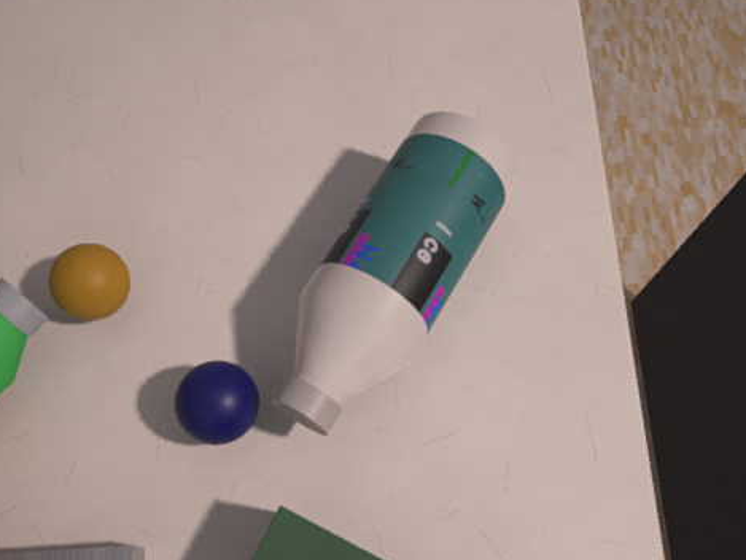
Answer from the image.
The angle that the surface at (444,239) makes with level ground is 38°.
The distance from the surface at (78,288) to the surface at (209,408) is 0.09 metres.
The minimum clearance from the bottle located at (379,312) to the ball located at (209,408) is 0.01 metres.
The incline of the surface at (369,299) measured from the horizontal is 10°.
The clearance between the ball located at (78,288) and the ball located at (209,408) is 0.06 metres.
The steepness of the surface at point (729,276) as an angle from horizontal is 90°.
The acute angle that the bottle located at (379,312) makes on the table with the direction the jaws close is 60°.
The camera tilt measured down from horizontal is 65°.
